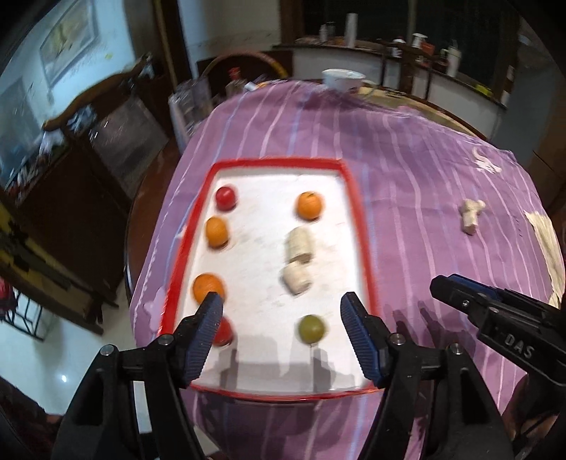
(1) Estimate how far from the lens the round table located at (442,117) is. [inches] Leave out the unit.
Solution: 20.8
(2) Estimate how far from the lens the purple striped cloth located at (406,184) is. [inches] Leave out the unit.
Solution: 12.0
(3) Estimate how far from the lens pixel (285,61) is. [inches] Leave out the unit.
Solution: 47.3
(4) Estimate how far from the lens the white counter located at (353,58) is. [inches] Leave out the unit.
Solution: 42.2
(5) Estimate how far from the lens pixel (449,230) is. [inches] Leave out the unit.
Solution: 10.1
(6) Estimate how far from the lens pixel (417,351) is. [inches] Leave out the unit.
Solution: 2.5
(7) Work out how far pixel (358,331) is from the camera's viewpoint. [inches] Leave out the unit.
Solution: 3.4
